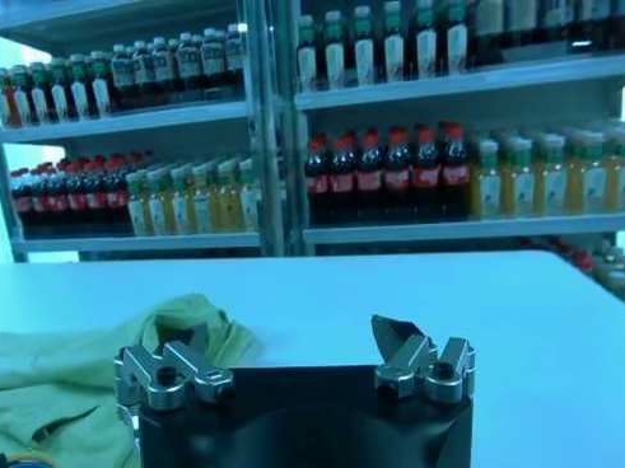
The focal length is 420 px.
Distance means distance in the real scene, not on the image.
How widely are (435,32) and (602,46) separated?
364 mm

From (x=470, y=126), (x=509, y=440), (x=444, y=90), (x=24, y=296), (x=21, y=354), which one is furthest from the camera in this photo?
(x=470, y=126)

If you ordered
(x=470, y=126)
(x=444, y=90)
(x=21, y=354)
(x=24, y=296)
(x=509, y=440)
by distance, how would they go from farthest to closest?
(x=470, y=126)
(x=444, y=90)
(x=24, y=296)
(x=21, y=354)
(x=509, y=440)

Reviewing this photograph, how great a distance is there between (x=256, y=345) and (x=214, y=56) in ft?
3.076

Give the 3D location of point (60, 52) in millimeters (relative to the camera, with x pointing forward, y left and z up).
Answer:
(1523, 952, 685)

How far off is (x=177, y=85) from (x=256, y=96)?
31.6 centimetres

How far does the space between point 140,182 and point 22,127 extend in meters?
0.421

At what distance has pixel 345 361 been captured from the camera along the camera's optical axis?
0.411 metres

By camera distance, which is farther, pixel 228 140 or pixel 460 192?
pixel 228 140

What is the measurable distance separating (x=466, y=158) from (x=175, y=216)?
0.811 metres

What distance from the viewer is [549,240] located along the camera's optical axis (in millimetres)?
1223

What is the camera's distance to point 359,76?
109.0 centimetres

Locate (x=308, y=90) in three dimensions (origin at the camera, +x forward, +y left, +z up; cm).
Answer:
(109.0, 1.2, 36.7)

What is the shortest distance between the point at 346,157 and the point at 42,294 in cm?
76.6

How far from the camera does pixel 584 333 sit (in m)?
0.438

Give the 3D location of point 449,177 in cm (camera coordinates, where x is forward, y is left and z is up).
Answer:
(107.8, -33.9, 14.1)

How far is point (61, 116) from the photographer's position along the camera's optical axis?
1245 mm

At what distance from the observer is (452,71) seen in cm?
105.3

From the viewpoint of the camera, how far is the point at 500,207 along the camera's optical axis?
1.089 m

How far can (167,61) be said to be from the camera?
116.0 centimetres

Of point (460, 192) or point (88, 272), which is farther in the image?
point (460, 192)

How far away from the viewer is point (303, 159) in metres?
1.137

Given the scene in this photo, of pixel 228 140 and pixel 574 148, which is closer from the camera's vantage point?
pixel 574 148
